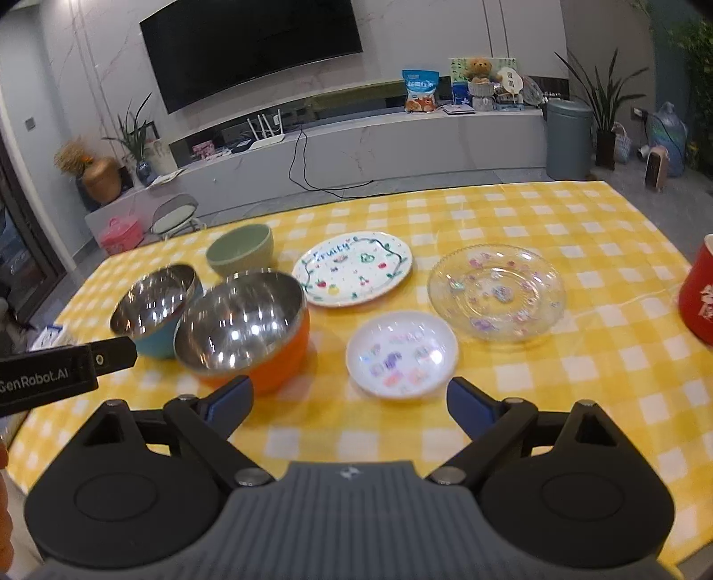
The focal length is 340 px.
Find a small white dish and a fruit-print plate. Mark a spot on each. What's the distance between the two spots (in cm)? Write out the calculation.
Small white dish: at (401, 355), depth ≈ 29.1 cm
Fruit-print plate: at (354, 275), depth ≈ 38.9 cm
Offset in the image plane ≈ 8.8 cm
Depth offset = 38.9 − 29.1 = 9.8 cm
Distance = √(offset in the image plane² + depth offset²) = √(8.8² + 9.8²) = 13.2 cm
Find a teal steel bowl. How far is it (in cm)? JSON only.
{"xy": [154, 308], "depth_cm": 36.3}
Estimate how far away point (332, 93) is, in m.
1.57
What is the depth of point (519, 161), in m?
1.47
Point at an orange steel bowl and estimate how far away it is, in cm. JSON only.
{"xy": [243, 324], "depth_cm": 30.7}
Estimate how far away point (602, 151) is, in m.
1.32
